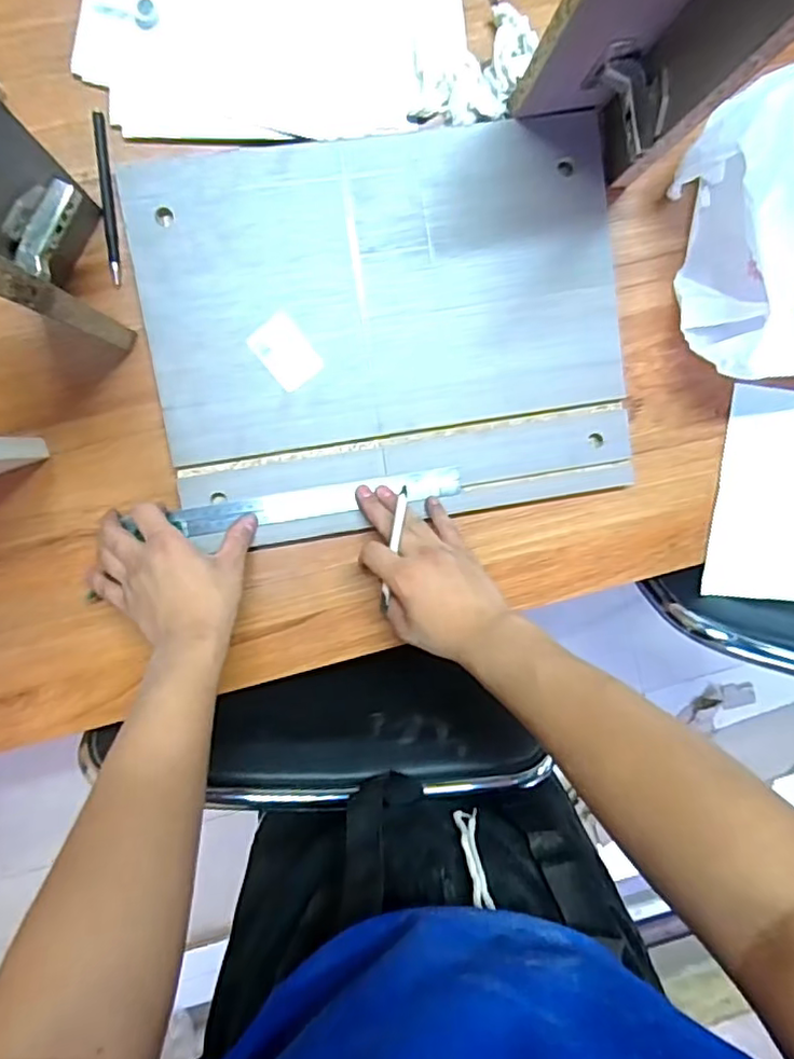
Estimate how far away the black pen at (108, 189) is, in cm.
54.6
